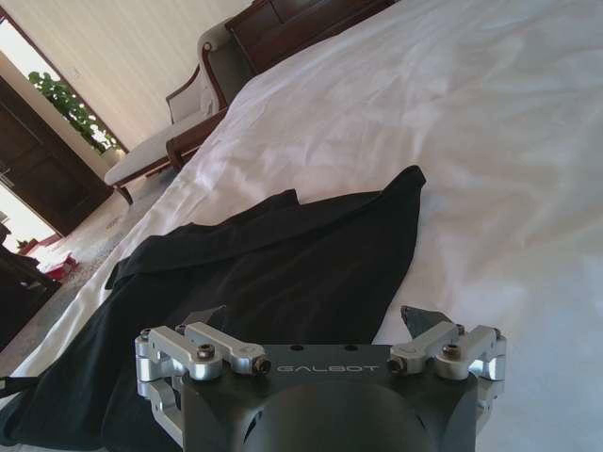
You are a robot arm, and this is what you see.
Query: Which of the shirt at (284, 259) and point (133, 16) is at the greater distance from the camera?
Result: point (133, 16)
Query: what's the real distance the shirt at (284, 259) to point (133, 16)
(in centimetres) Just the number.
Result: 384.7
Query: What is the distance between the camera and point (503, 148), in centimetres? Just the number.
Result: 36.8
